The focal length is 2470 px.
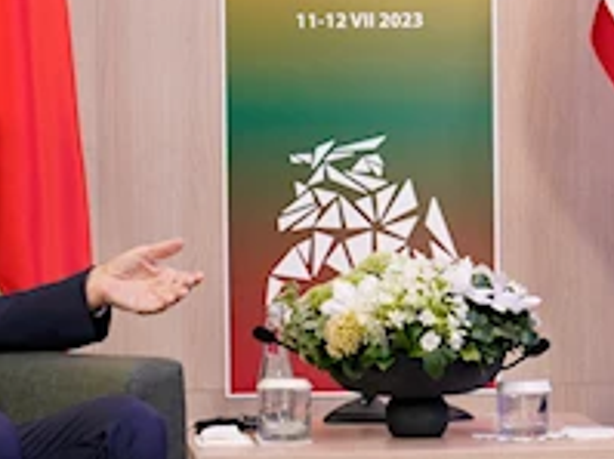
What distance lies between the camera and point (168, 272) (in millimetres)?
4578

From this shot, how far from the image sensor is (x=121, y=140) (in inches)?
214

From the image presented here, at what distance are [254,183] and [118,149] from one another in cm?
31

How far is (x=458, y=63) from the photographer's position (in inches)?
214

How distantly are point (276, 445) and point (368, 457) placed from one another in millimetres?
197

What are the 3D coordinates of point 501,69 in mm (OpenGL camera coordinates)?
(430, 355, -5452)

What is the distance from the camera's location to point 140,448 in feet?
13.6

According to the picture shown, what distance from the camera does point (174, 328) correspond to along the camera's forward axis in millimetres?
5440

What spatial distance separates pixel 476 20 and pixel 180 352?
3.23 ft

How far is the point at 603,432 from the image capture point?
4543mm

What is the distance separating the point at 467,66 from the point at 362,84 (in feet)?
0.77

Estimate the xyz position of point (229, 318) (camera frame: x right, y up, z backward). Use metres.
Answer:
(-0.17, -0.20, -5.43)

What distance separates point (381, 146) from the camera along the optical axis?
17.9 ft

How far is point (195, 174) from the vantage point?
17.8 feet

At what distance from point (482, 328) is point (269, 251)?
1.05m

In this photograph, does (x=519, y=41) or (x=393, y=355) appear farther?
(x=519, y=41)

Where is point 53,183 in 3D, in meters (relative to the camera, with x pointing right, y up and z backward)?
(-0.50, 0.09, -4.94)

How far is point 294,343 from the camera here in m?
4.55

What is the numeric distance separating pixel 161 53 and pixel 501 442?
1434 millimetres

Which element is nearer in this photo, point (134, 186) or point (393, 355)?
point (393, 355)
